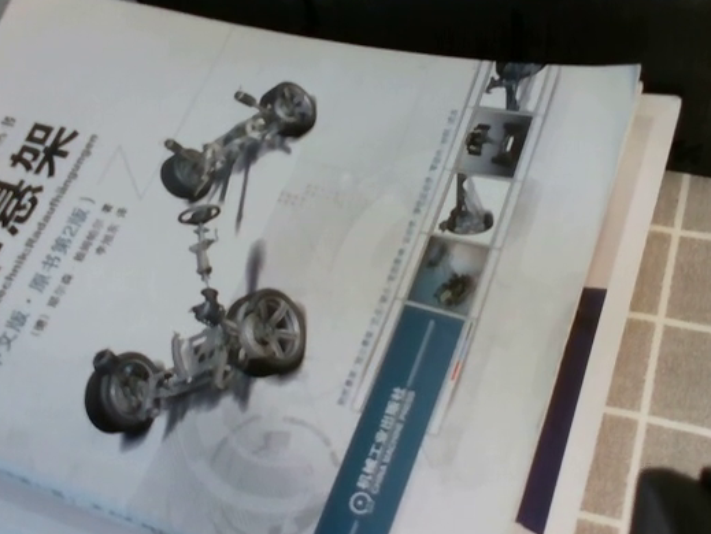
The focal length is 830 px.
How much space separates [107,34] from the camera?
1.162 feet

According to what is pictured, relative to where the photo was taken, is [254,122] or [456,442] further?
[254,122]

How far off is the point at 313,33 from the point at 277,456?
176mm

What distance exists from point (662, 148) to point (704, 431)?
0.337ft

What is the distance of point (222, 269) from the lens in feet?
0.956

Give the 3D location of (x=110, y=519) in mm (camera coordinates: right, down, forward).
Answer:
(-78, 80, 262)

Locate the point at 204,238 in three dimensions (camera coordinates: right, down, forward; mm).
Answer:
(-54, -10, 298)

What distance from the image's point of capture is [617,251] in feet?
0.933

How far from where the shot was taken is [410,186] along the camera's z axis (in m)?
0.293

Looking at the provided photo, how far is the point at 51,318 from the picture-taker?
0.293 meters

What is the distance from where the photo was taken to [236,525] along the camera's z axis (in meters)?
0.248

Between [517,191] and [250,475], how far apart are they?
0.129m

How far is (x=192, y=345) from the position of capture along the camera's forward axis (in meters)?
0.279

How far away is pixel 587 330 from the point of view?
0.893ft

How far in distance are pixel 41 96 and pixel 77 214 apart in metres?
0.063

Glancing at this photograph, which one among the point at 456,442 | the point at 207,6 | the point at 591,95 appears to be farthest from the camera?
the point at 207,6

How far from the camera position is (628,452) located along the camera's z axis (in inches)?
11.63

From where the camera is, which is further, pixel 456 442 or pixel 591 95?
pixel 591 95

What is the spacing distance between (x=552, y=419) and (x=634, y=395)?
62 millimetres

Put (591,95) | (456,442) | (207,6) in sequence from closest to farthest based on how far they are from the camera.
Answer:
(456,442) < (591,95) < (207,6)

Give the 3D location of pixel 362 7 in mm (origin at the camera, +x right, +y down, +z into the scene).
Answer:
(3, -98, 322)

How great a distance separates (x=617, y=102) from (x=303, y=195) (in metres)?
0.112
